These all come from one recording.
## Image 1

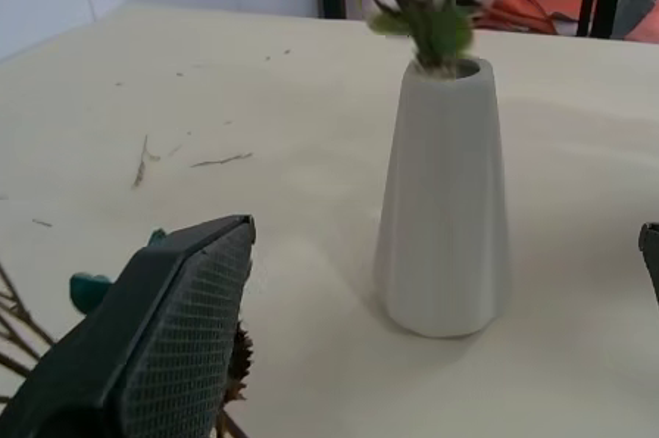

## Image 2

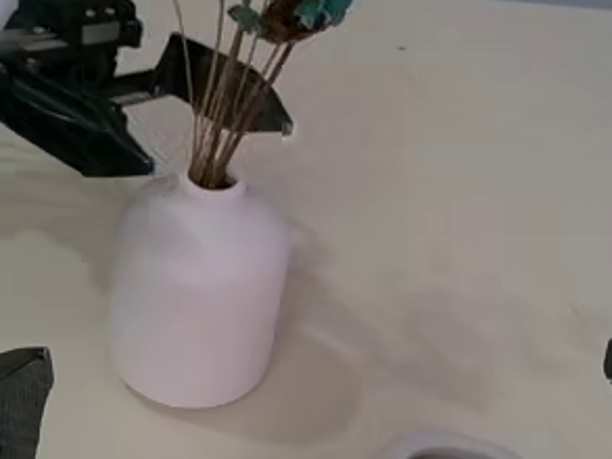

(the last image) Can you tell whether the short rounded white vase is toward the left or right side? Left
